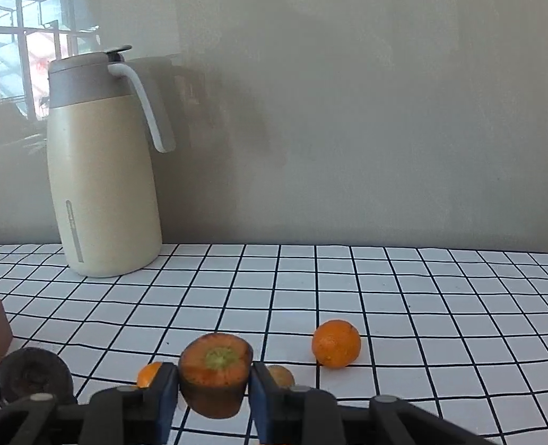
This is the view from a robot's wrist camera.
[request] the depth at the cream jug located at column 104, row 173?
[reply] 42cm.
[request] The point at column 359, row 368 and the point at column 388, row 216: how much farther off is the second one?
[reply] 24cm.
[request] Judging from the image, how far is the cream jug located at column 104, row 173 from the point at column 419, row 60?
[reply] 42cm.
[request] How far is the point at column 222, row 203 from where the picture was taken?
[reply] 56cm.
[request] How distant is the point at column 388, row 216 from the point at column 359, row 368?
[reply] 28cm.
[request] Work out how far the point at column 6, row 36 is from the point at column 161, row 425.
[reply] 67cm.
